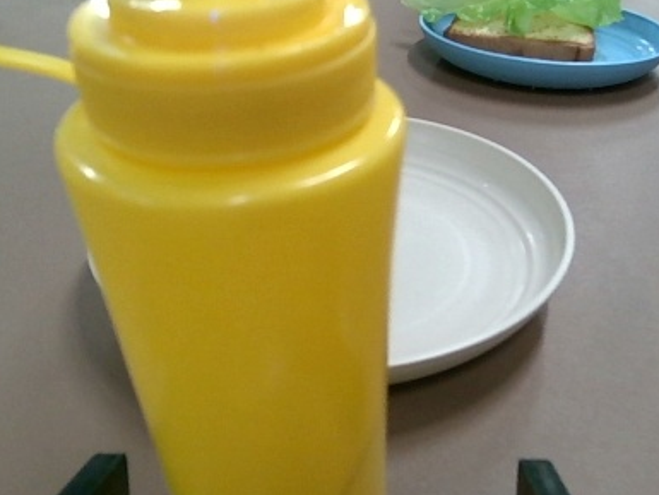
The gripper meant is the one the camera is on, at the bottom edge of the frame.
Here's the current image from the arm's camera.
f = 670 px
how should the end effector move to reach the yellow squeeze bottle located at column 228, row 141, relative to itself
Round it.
left 1cm, up 8cm, back 8cm
